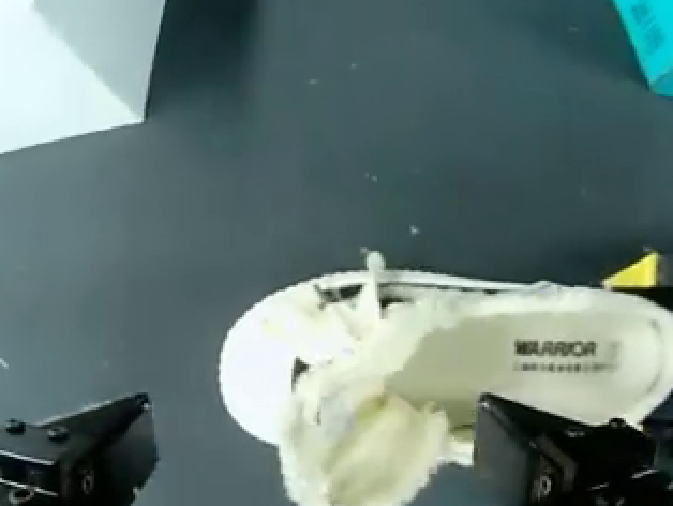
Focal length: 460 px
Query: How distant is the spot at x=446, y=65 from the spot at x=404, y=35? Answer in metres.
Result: Approximately 0.039 metres.
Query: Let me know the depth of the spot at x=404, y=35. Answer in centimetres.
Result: Approximately 29.9 centimetres.
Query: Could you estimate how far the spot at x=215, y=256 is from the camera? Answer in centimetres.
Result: Approximately 27.9 centimetres.
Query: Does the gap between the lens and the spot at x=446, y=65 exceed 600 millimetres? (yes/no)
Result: No.
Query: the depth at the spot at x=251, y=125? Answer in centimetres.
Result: Approximately 29.4 centimetres.
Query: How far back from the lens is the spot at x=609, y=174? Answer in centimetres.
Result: Approximately 27.2 centimetres.
